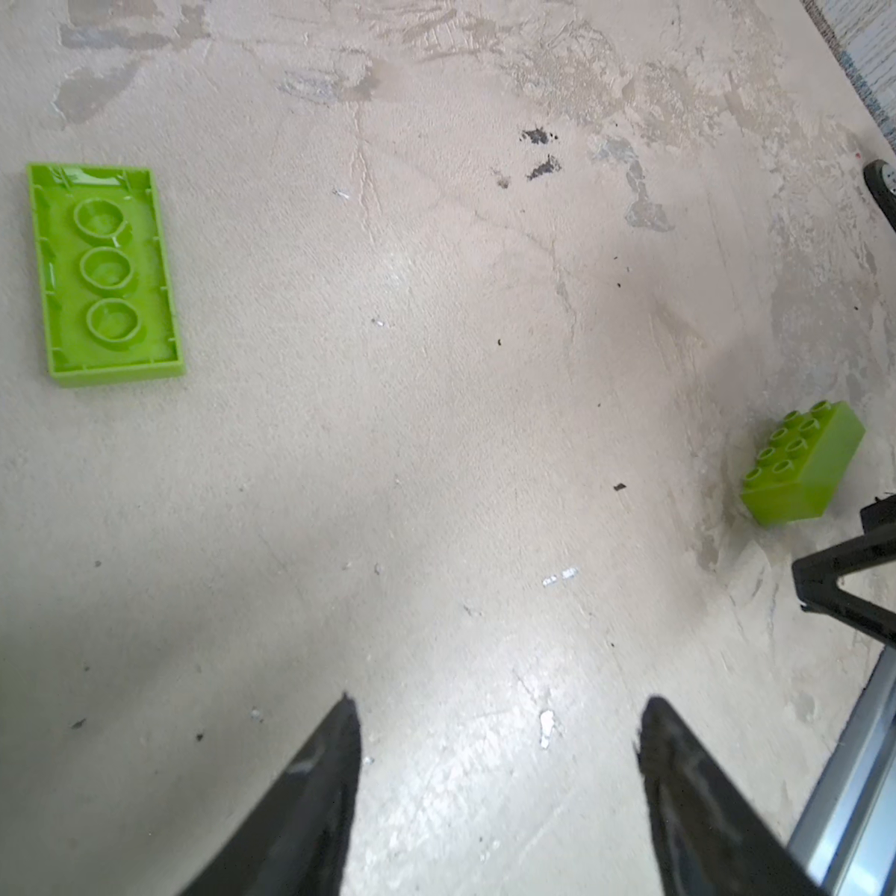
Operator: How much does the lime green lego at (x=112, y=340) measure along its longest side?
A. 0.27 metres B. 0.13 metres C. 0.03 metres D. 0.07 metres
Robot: D. 0.07 metres
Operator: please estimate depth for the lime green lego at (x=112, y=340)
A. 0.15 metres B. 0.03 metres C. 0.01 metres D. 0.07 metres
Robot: A. 0.15 metres
